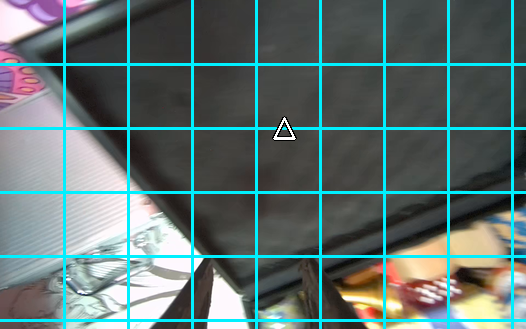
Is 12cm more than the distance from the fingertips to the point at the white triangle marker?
yes
